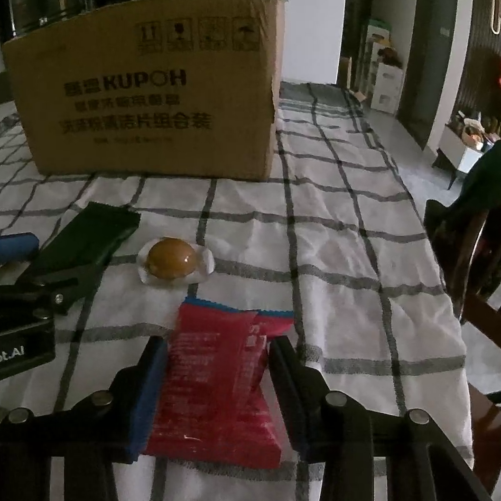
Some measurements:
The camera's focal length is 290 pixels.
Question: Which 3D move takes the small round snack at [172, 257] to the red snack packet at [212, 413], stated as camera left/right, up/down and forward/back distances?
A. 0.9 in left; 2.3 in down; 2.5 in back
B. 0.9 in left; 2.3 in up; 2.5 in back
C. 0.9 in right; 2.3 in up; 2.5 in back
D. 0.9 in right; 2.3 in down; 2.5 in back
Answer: D. 0.9 in right; 2.3 in down; 2.5 in back

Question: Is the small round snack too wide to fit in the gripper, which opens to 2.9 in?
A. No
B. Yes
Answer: A. No

